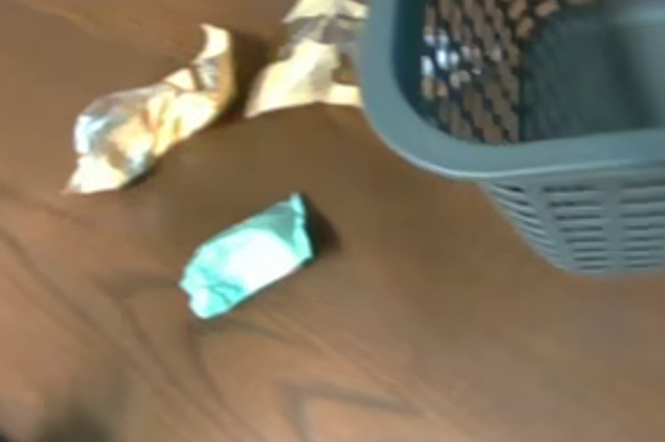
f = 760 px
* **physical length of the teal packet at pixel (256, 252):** 10.9 cm.
